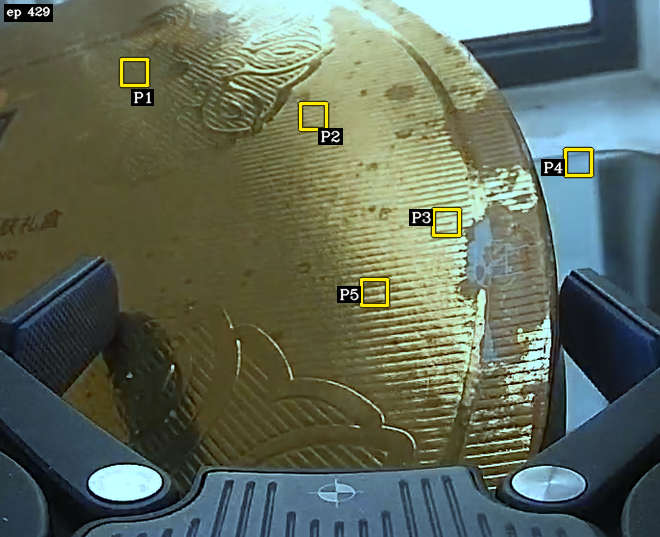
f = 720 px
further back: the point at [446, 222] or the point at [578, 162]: The point at [578, 162]
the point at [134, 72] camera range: 7.6in
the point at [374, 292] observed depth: 4.9in
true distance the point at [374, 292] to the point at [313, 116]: 2.0in
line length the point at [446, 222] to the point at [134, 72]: 4.4in
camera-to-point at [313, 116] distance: 6.1in
